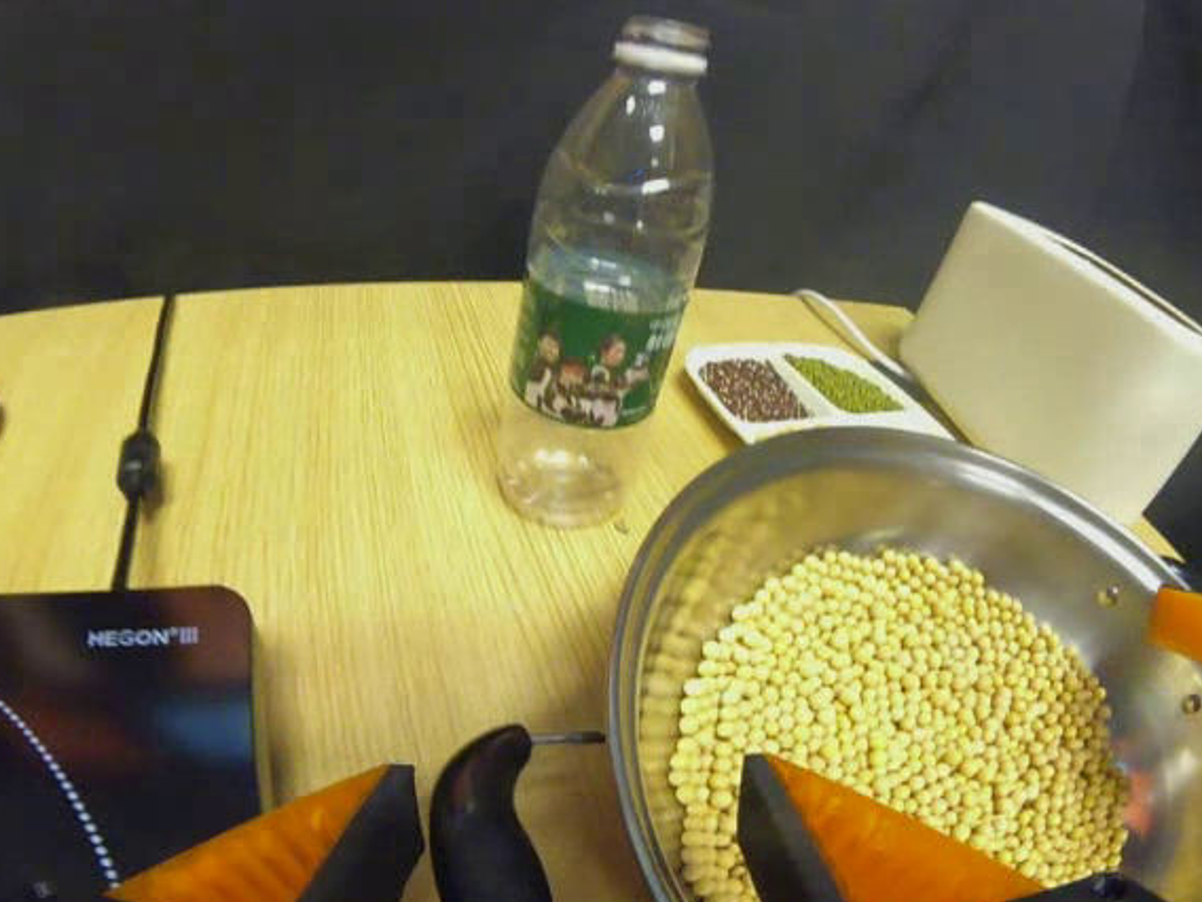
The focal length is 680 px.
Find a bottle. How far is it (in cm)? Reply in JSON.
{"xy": [625, 195], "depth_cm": 20.4}
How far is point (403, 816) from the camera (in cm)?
13.0
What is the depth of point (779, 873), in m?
0.103
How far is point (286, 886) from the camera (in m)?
0.087
